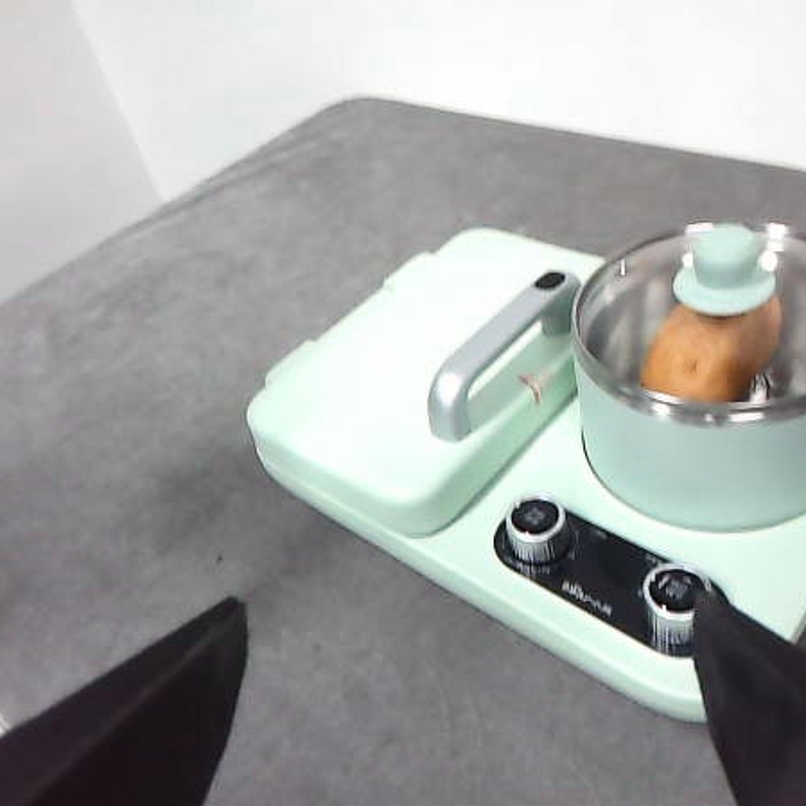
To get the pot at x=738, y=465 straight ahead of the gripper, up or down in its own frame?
Down.
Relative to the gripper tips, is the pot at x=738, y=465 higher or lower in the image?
Higher.
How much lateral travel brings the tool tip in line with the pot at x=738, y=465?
Right: 13.2 cm.
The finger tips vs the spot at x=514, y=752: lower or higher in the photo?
Higher.
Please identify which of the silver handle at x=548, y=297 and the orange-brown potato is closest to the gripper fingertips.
The orange-brown potato.
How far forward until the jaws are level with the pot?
25.9 cm.
